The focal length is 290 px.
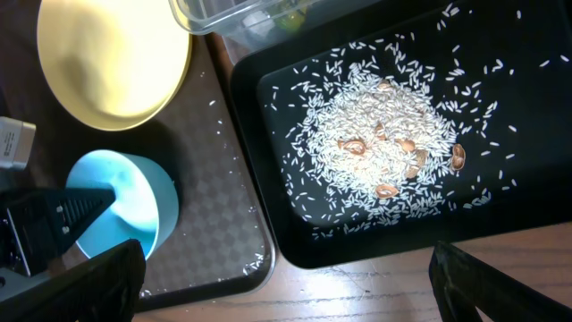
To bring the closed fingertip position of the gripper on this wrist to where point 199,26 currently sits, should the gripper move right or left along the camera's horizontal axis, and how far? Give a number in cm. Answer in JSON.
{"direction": "left", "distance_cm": 5.4}

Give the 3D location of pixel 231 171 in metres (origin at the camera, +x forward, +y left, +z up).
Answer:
(0.293, 0.053, -0.012)

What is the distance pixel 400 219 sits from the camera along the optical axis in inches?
10.16

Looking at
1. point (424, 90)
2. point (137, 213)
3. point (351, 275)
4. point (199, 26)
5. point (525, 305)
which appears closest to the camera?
point (525, 305)

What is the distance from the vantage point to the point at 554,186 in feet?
0.74

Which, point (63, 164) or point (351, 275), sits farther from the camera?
point (63, 164)

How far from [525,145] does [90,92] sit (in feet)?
1.39

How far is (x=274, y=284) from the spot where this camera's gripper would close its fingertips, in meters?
0.23

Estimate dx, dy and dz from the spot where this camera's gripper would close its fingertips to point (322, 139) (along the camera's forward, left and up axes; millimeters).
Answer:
(172, -36, 54)

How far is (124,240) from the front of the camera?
0.33 m

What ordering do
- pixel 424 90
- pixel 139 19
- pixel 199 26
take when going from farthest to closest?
pixel 139 19
pixel 424 90
pixel 199 26

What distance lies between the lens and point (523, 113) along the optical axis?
0.738ft

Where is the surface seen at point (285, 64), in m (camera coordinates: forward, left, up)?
(0.266, -0.002, 0.087)

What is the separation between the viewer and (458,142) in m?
0.24

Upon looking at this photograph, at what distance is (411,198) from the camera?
0.25m

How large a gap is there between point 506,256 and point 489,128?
0.11 metres

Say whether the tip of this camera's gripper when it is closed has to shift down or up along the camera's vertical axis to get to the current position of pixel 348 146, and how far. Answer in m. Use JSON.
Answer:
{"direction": "up", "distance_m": 0.047}

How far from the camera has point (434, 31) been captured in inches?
9.20

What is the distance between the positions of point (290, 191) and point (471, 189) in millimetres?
155

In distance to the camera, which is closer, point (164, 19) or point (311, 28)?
point (311, 28)

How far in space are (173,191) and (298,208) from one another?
135 mm

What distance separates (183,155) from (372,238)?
0.20 metres

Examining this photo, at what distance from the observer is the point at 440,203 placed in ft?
0.81

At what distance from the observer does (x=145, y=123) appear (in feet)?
1.02

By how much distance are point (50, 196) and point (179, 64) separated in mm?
165

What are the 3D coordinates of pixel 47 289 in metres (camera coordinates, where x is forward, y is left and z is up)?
(0.063, 0.052, -0.028)
